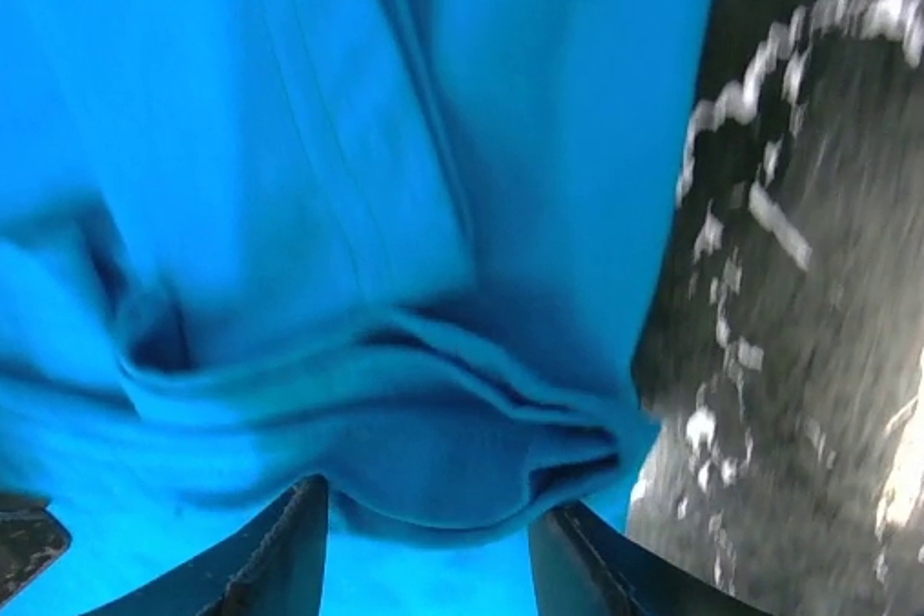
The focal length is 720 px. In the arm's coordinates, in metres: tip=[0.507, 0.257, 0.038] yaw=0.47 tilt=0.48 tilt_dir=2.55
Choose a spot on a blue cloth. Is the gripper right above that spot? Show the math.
Blue cloth: at (210, 230)
Going straight down, the gripper lands at: (425, 496)
Error right in the image ≈ -0.041 m
Error up in the image ≈ 0.053 m
Image right, in the arm's axes = (cos(yaw), sin(yaw)) = (cos(0.47), sin(0.47)) = (0.892, 0.453)
Image up, in the arm's axes = (-sin(yaw), cos(yaw)) = (-0.453, 0.892)
Move = error right × image right + error up × image up = -0.041 × (0.892, 0.453) + 0.053 × (-0.453, 0.892) = (-0.061, 0.029) m
Target = tip + move = (0.507, 0.257) + (-0.061, 0.029) = (0.446, 0.286) m
Length of the move = √((-0.061)² + 0.029²) = 0.068 m
Lined up (within 0.02 m)? 0.068 ≥ 0.02, so no
